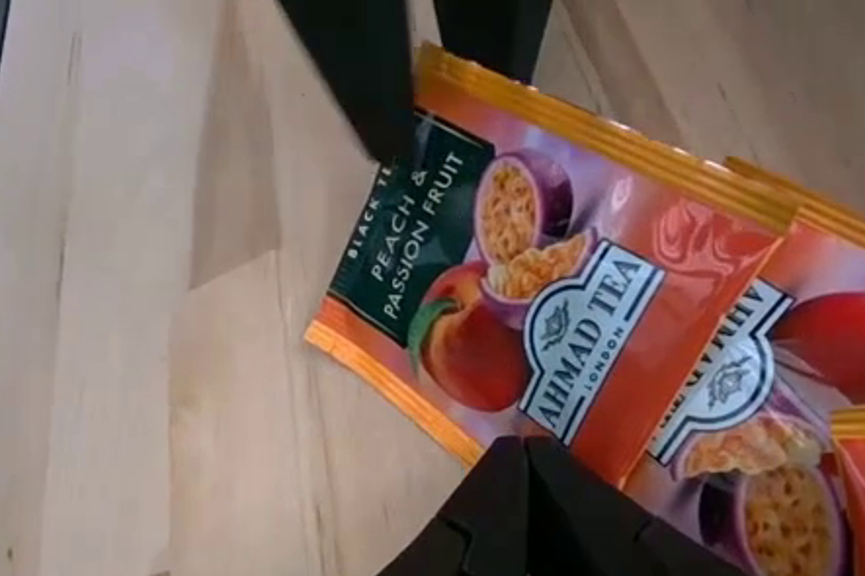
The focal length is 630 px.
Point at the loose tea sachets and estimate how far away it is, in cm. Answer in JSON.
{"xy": [617, 332], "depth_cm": 9.6}
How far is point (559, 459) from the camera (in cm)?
9.3
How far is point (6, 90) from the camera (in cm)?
20.4
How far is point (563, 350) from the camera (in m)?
0.100
